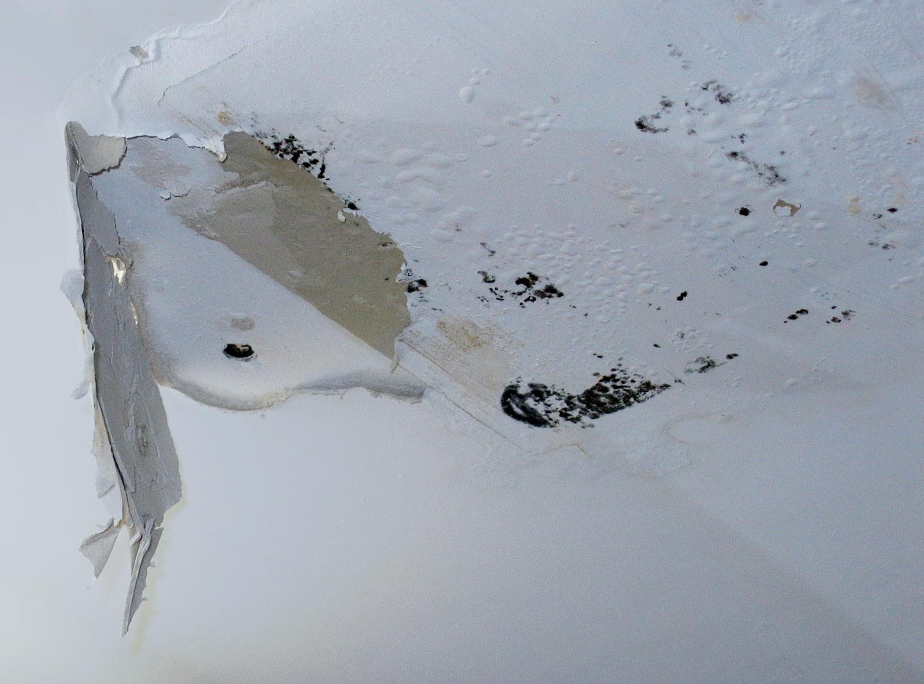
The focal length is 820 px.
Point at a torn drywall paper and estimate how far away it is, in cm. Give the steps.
Pixel: (122, 378)
Edge pixels: (78, 127), (126, 630)
Size in pixels = √((126 − 78)² + (630 − 127)²) = 505 px
True size ≈ 40.0 cm
Depth = focal length × true size ÷ size in pixels = 820 × 40.0 ÷ 505 = 65.0 cm
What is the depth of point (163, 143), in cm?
57.5
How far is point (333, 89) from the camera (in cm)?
56.1
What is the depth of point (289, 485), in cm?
72.8
